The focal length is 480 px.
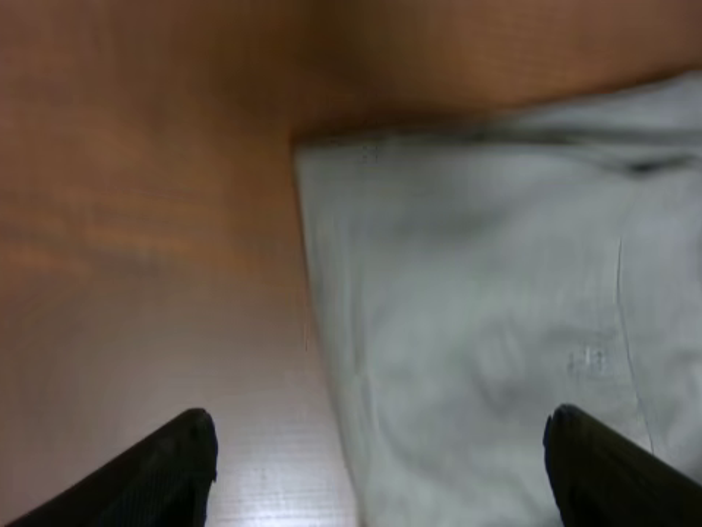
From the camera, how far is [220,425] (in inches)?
9.12

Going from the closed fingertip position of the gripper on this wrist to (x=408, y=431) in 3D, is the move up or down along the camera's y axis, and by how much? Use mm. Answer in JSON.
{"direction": "down", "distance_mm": 55}

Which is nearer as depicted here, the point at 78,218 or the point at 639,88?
the point at 78,218

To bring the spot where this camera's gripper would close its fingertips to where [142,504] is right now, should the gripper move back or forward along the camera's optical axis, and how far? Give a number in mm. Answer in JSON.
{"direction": "back", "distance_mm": 25}

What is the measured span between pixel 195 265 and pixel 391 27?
0.153 m

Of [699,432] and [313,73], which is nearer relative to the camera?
[313,73]

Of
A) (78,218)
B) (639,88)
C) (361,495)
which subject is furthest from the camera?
(639,88)

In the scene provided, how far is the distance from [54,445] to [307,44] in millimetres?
218

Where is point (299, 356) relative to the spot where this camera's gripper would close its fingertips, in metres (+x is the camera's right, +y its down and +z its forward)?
(-0.031, 0.012, 0.142)

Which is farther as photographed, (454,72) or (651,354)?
(651,354)

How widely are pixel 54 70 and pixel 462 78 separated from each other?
19.1 centimetres

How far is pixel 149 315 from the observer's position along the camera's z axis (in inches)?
8.82

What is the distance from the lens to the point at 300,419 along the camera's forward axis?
239 millimetres

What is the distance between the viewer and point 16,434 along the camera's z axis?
0.216 m

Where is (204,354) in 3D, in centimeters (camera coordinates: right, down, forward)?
(-6.9, 4.3, 22.9)

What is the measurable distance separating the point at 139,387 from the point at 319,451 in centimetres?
9.1

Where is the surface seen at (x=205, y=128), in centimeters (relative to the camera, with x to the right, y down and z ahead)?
(-6.7, -6.3, 22.5)

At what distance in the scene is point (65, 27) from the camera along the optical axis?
0.213m

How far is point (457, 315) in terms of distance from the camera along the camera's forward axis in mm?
252

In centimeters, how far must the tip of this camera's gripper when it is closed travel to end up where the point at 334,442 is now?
15.9

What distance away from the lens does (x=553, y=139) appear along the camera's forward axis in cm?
25.9

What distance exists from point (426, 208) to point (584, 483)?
180mm

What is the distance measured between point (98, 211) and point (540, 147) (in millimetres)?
225

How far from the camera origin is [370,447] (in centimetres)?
24.6

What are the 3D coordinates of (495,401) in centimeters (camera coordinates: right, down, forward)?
(8.0, 7.7, 25.8)

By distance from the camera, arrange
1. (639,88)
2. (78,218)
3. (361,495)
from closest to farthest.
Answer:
(78,218) < (361,495) < (639,88)

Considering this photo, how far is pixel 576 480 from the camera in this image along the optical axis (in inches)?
3.20
